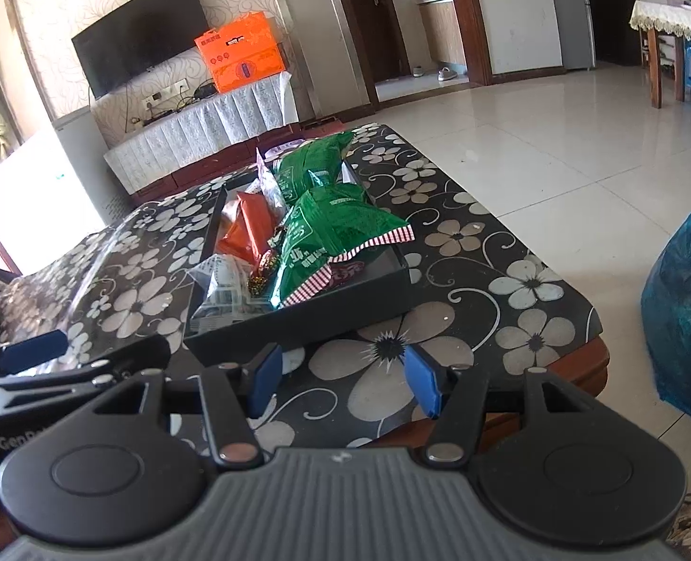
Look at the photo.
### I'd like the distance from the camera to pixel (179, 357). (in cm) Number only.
28.1

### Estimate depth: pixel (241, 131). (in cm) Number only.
177.7

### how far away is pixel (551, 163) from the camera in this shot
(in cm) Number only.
117.9

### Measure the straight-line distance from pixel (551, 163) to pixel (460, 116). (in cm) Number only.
81.5

